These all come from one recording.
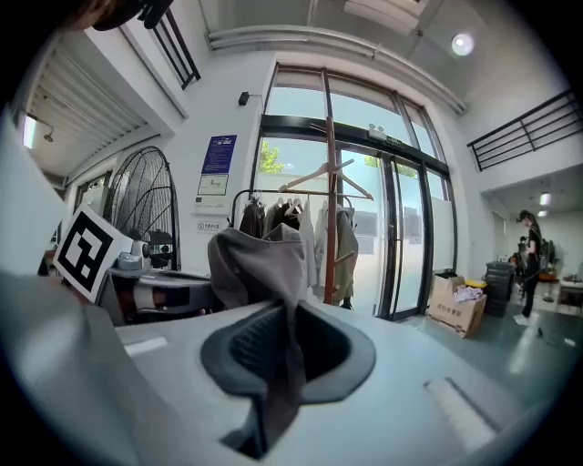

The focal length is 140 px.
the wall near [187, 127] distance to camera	1128 millimeters
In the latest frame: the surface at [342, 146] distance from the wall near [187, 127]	1920 millimeters
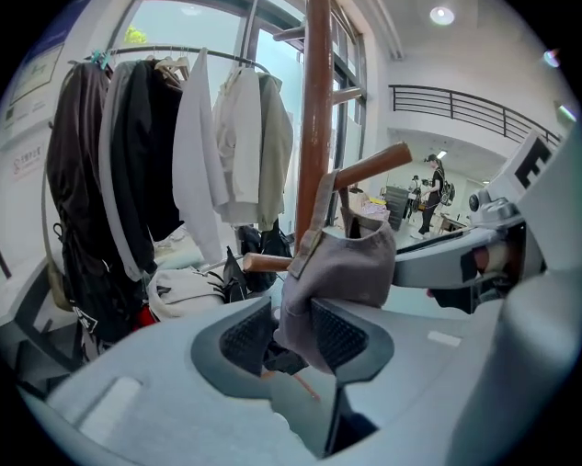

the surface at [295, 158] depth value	1380 millimeters
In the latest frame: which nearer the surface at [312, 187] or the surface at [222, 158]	The surface at [312, 187]
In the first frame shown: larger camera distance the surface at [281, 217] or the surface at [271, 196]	The surface at [271, 196]
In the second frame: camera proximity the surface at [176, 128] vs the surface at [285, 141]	The surface at [176, 128]
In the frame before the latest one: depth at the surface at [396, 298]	1477 millimeters
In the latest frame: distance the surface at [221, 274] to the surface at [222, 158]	779 millimeters
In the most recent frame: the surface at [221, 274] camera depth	915 millimeters
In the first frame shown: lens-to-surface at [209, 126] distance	1143 millimeters
